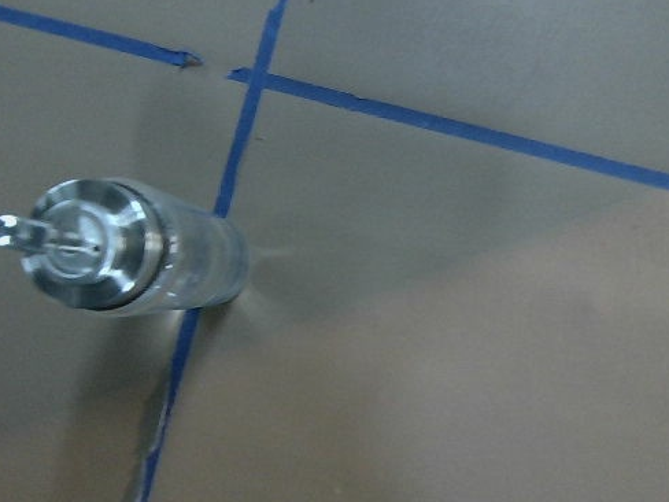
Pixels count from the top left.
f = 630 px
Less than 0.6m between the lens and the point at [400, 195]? yes
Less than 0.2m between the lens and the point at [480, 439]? no
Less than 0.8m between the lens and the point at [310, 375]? yes
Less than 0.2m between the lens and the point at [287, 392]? no
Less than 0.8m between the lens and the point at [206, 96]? yes
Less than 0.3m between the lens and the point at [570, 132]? no
